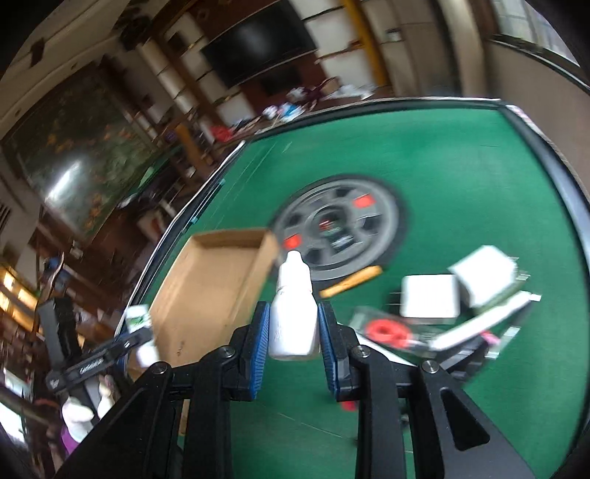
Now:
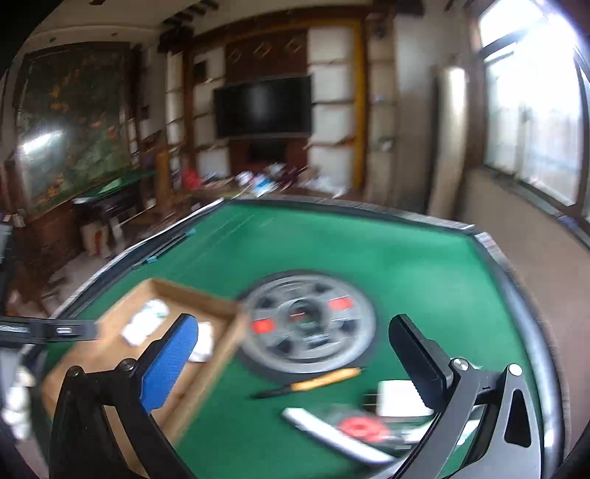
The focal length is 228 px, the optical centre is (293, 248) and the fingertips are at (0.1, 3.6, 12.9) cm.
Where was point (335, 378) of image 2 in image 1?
[358, 279]
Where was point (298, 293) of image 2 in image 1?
[322, 202]
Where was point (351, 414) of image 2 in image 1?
[375, 316]
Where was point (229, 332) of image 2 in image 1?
[261, 257]
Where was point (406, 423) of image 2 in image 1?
[432, 326]
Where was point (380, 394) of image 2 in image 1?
[404, 293]
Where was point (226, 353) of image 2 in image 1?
[262, 276]
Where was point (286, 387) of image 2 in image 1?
[314, 296]
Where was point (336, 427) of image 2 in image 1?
[359, 333]
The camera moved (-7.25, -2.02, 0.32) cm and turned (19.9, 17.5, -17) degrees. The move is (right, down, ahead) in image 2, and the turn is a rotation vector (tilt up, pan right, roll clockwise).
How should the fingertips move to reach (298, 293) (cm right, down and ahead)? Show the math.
Match in image 1: (322, 202)
Lens distortion: small
Corrected for the turn = (322, 202) rotated by (-19.9, -17.5, 17) degrees = (252, 281)
Disparity in x = 252 - 298 = -46 px
Pixels from centre = 252 - 293 = -41 px
Depth = (focal length * move right - pixels from centre * move ahead) / disparity = (228 * (-7.25) - (-41) * 0.32) / (-46) = (-1653 - (-13.12)) / (-46) = -1639.88 / (-46) = 35.6 cm
Right of the camera ~ 0.8 cm
Down from the camera ~ 7.2 cm
From the fingertips = (right, down, depth) - fingertips = (0.8, 7.2, 35.6) - (0.1, 3.6, 12.9) = (0.7, 3.6, 22.7) cm
Between the fingers? no
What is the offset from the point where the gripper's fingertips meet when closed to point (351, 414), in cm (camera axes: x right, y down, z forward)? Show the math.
Match in image 1: (375, 316)
Lens distortion: too large to triangulate
Depth by eye ~ 17.7 cm
Right of the camera ~ 5.8 cm
Down from the camera ~ 16.6 cm
From the fingertips = (right, down, depth) - fingertips = (5.8, 16.6, 17.7) - (0.1, 3.6, 12.9) = (5.7, 13.0, 4.8) cm
Between the fingers? no
